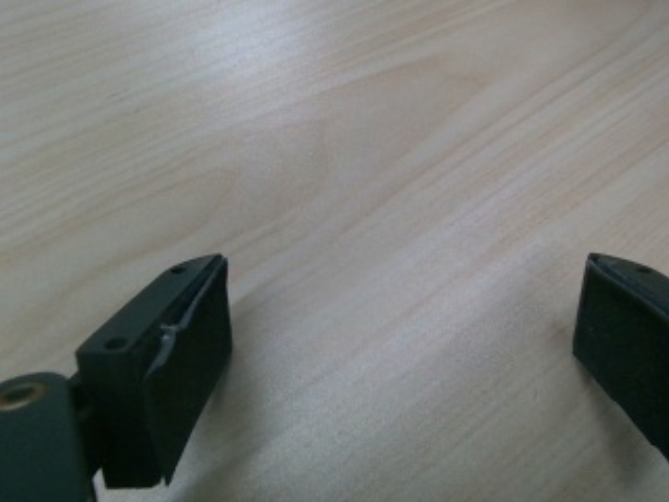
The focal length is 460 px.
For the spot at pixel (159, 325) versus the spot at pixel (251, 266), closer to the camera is the spot at pixel (159, 325).
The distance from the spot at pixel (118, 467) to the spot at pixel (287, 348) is 4.5 centimeters.
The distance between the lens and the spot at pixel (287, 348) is 10.6 centimeters.
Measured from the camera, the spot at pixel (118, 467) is 6.7 centimeters away.
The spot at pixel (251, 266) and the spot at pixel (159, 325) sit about 4.7 centimeters from each other.
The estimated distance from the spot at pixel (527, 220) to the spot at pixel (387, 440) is 6.8 centimeters.
